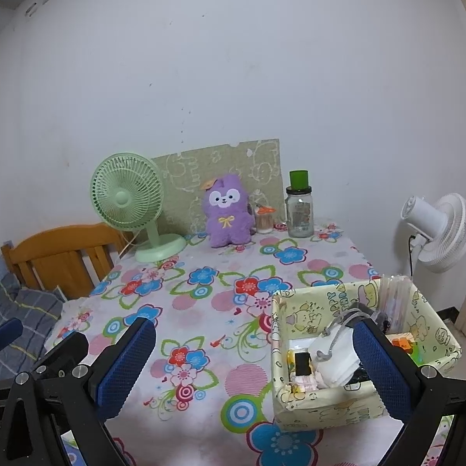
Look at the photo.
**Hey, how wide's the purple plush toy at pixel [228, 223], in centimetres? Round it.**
Roughly 13 centimetres.

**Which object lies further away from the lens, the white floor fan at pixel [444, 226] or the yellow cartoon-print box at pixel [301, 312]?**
The white floor fan.

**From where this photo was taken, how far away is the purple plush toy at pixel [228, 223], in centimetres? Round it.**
Roughly 66 centimetres.

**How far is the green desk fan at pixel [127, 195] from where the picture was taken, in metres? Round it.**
Roughly 0.52 metres.

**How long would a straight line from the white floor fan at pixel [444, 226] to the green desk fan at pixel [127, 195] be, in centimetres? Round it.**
Roughly 93 centimetres.

